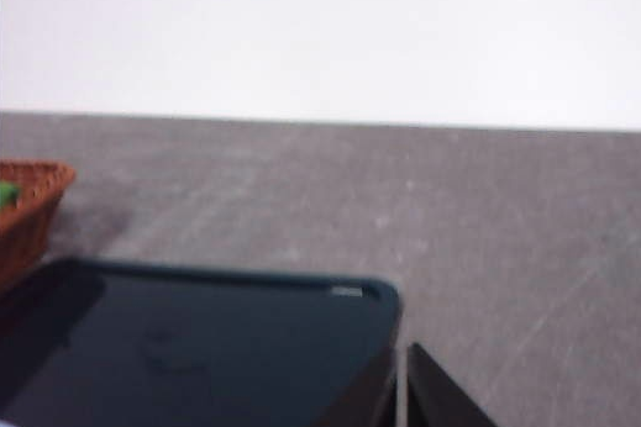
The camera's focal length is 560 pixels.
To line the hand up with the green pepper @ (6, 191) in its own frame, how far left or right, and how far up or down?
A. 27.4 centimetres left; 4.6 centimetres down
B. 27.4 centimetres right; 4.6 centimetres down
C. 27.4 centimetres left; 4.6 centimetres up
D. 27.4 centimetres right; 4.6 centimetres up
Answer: A.
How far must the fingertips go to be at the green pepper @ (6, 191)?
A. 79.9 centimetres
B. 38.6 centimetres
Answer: B.
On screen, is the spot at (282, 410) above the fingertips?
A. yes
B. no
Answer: B.
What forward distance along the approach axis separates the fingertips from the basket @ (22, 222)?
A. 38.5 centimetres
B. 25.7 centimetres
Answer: B.
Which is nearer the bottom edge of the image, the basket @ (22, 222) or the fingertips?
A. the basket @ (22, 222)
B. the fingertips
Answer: B.
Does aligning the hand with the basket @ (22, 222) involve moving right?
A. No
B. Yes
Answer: A.
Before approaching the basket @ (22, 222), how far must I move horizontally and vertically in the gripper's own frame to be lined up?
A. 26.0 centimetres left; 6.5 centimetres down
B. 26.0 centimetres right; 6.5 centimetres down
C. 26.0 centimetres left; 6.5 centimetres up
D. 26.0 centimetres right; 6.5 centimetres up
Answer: A.
